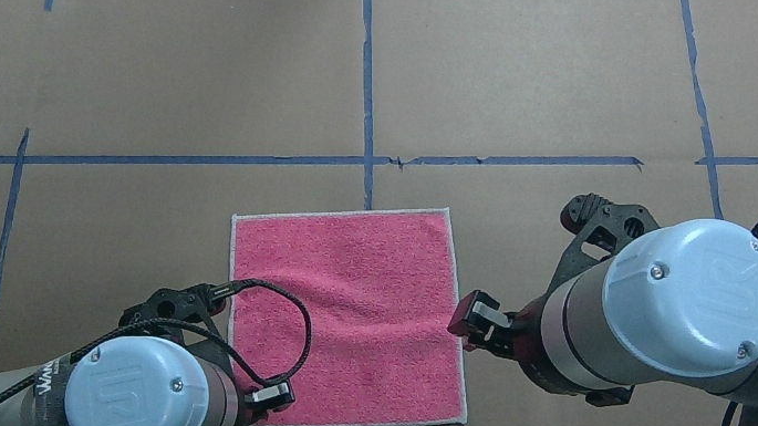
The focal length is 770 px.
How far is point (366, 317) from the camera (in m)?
0.828
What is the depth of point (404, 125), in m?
0.915
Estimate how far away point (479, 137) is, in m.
0.909
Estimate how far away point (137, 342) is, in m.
0.470
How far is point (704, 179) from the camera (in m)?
0.893
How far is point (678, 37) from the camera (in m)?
0.969
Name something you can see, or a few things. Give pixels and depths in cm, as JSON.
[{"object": "pink towel with white hem", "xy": [350, 309], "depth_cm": 82.9}]
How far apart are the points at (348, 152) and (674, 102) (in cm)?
39.8
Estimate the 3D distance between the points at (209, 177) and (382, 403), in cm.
32.6
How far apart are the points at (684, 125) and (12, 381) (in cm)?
76.8
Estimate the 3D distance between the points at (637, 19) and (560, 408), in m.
0.507
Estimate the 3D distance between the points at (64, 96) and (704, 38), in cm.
78.9
